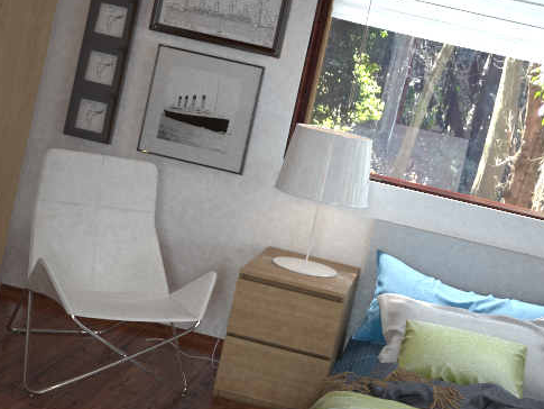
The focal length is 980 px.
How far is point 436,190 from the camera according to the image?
4490mm

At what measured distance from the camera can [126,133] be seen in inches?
182

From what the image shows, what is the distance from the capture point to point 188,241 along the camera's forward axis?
15.1ft

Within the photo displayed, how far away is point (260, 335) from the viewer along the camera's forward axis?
3925 mm

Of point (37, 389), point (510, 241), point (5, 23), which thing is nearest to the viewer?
point (5, 23)

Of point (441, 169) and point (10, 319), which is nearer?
point (10, 319)

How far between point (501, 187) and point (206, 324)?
149cm

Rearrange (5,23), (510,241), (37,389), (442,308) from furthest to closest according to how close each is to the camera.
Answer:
(510,241) > (442,308) > (37,389) > (5,23)

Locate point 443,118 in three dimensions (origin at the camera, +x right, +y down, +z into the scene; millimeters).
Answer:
(794, -395, 4468)

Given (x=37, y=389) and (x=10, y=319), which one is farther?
(x=10, y=319)

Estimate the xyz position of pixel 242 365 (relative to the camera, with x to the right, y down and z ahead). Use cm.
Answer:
(-11, 62, 395)

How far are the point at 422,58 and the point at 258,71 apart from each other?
760mm

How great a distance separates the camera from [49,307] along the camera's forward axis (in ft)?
15.5

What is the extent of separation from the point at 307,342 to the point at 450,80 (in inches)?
55.3

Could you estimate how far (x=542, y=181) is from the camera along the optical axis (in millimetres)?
4411

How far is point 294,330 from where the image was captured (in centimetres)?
390

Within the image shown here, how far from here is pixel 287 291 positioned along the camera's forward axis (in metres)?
3.89

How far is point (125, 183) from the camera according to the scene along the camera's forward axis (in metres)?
4.22

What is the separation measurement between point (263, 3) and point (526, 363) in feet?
6.34

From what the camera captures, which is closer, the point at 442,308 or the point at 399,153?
the point at 442,308

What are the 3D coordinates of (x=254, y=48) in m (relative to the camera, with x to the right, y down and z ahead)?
(-0.08, -0.70, 4.42)

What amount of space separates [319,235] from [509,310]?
0.93 metres

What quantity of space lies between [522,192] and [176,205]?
159 cm
